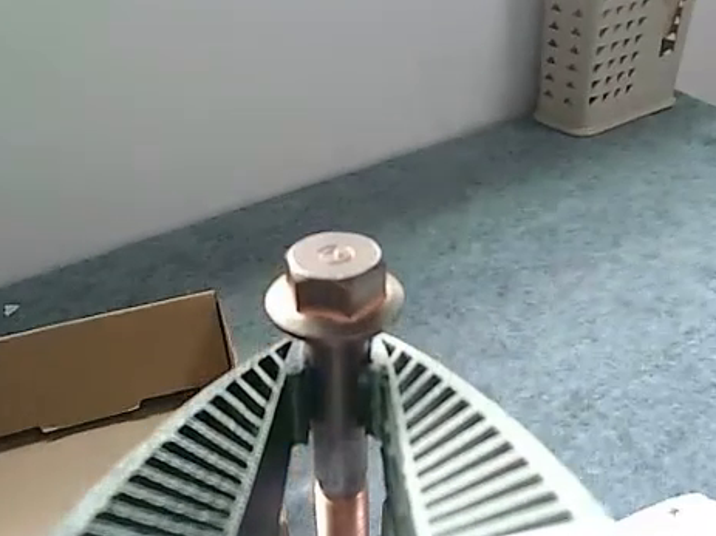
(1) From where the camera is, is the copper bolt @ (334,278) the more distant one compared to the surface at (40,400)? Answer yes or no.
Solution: No
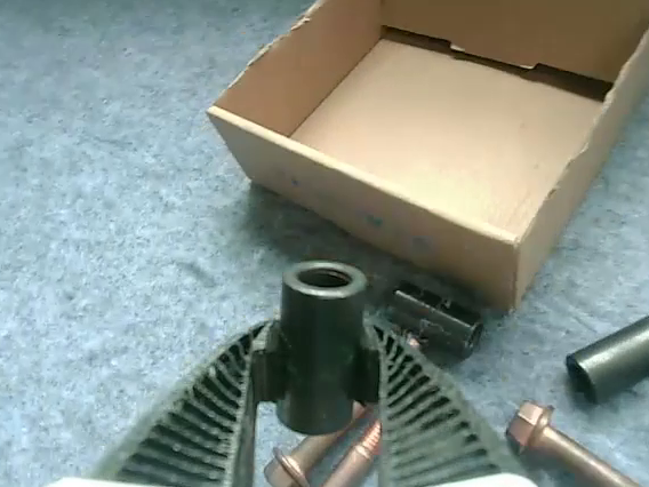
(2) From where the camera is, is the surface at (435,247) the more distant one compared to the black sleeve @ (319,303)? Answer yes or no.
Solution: Yes
